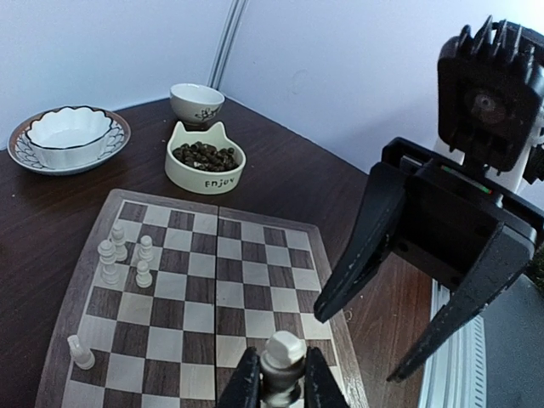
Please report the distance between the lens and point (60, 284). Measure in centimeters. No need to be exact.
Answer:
roughly 23cm
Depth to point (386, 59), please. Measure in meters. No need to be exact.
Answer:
roughly 0.58m
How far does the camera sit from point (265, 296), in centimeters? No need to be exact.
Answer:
roughly 29cm
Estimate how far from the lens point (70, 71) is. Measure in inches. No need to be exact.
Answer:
roughly 15in
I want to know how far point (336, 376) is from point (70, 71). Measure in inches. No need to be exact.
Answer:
roughly 25in
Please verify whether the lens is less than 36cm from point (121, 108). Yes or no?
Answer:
no
